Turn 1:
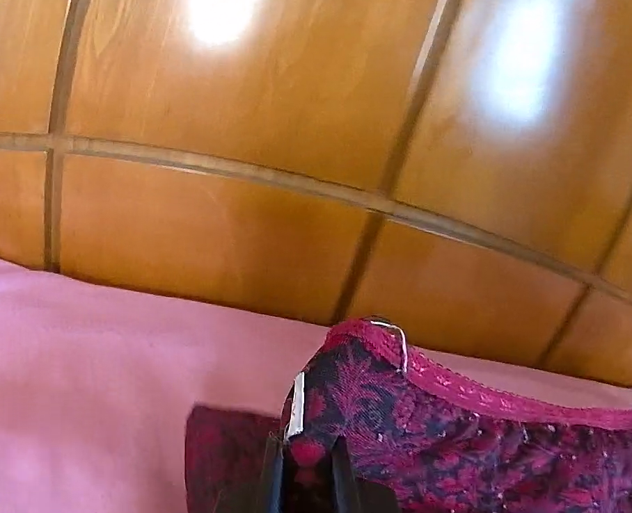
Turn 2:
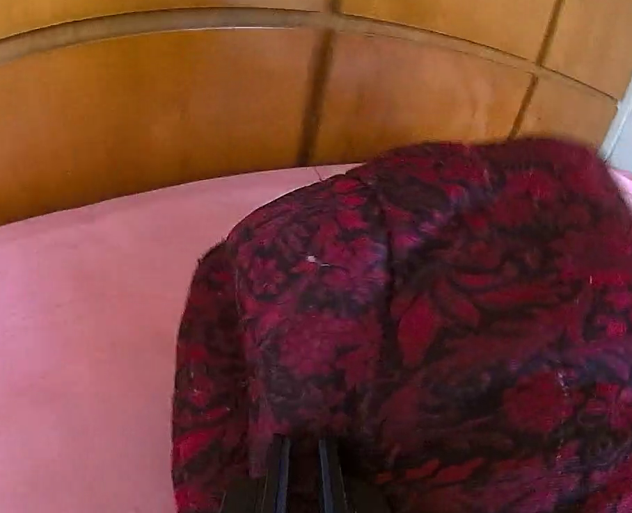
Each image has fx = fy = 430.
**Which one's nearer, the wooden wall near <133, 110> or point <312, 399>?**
Point <312, 399>, it seems.

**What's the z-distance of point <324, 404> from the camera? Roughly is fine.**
It's roughly 5 inches from the lens.

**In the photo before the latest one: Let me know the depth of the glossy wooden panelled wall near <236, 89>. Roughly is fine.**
14 inches or so.

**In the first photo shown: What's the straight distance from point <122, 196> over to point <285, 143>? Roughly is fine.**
approx 6 inches

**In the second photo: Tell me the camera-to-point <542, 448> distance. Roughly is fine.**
I'd estimate 4 inches.

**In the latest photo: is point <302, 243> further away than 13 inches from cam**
no

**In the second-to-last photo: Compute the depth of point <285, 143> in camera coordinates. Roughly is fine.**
Around 15 inches.

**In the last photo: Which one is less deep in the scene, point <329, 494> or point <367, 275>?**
Looks like point <329, 494>.

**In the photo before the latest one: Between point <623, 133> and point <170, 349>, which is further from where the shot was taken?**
Point <623, 133> is the farther one.

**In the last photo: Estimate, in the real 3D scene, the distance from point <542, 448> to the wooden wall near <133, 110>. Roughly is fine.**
That's roughly 15 inches.

